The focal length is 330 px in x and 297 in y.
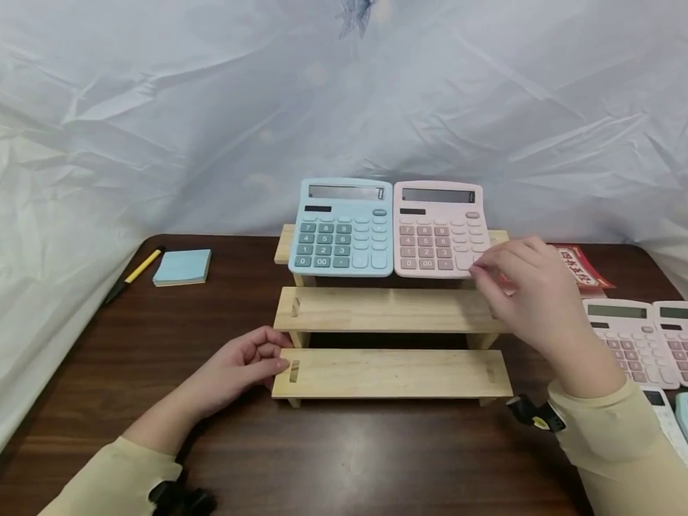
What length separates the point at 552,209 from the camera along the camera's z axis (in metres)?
0.52

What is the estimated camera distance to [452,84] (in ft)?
1.24

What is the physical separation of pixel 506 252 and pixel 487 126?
204 mm

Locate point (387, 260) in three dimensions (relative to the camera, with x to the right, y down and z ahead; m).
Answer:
(0.050, 0.003, 0.383)

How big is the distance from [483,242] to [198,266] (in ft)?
1.56

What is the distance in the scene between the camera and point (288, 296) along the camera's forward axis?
0.44m

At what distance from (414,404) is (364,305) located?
0.16 m

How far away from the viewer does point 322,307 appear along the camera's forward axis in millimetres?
425

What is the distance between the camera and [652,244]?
22.24 inches

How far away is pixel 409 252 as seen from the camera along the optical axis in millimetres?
385

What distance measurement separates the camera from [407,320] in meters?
0.41

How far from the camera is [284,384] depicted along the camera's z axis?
1.374 feet

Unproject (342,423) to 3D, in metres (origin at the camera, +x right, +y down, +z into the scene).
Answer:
(-0.001, 0.237, 0.434)

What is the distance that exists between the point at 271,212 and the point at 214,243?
0.433 ft

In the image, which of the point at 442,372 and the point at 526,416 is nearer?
the point at 526,416

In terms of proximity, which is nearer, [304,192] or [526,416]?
[526,416]

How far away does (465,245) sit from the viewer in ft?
1.27

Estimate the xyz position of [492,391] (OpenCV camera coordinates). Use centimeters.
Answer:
(18.6, 18.6, 39.7)

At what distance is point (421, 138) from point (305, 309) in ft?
0.96

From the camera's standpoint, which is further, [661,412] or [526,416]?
[661,412]

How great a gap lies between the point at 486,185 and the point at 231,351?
0.44m
